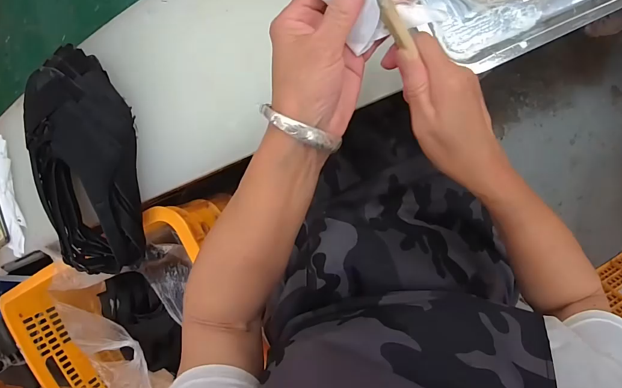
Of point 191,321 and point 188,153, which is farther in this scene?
point 188,153

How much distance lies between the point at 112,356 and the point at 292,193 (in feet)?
3.03

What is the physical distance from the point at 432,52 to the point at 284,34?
0.340 feet

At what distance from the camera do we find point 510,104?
3.427 feet

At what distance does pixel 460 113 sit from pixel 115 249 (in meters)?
0.39

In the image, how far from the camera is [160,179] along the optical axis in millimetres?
415

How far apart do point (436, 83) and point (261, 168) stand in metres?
0.13

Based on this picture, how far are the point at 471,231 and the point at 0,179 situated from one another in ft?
2.43

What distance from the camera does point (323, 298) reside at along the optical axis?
0.40 metres

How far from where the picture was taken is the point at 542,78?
1.01 metres

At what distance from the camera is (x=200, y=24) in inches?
14.90

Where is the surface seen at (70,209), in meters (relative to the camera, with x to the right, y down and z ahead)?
(-0.300, 0.030, 0.393)

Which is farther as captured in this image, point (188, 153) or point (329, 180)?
point (329, 180)

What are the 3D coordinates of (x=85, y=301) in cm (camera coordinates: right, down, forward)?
(-59.9, 31.0, 83.4)

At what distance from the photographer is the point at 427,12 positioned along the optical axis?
0.769 feet

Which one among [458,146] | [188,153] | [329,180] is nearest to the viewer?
[458,146]

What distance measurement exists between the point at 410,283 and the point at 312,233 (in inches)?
5.19

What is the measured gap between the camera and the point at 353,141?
506 millimetres

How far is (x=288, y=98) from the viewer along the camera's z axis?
0.722 feet

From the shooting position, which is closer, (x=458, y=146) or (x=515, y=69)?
(x=458, y=146)

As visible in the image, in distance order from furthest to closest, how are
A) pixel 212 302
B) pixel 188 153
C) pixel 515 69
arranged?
1. pixel 515 69
2. pixel 188 153
3. pixel 212 302

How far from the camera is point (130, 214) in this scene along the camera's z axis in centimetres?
40.2

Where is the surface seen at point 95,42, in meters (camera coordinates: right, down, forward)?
(-0.294, -0.191, 0.407)
